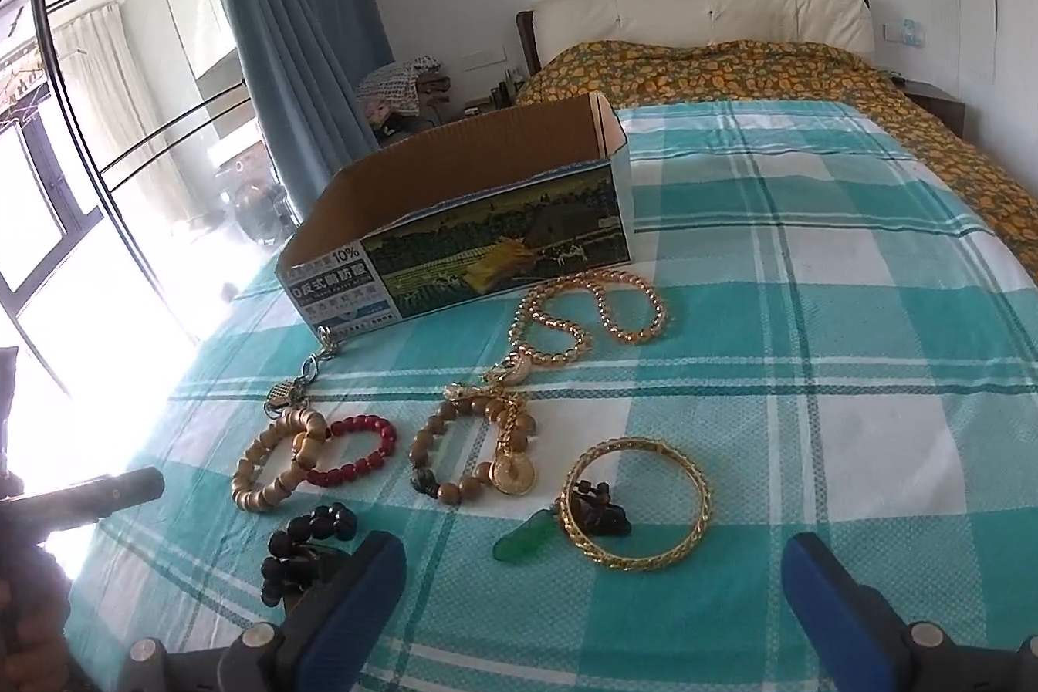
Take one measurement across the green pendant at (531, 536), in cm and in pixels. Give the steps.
Physical span: about 3.4 cm
Opposite edges: (496, 561), (556, 520)
Apparent span = sqrt((556 - 496)^2 + (561 - 520)^2) = 73 px
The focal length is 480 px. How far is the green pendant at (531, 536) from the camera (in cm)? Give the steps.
Depth = focal length * physical span / apparent span = 480 * 3.4 / 73 = 22.4 cm
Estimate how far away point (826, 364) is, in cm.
24.5
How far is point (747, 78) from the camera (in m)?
1.568
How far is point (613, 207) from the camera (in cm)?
31.1
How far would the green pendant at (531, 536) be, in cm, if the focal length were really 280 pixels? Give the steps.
Depth = focal length * physical span / apparent span = 280 * 3.4 / 73 = 13.0 cm
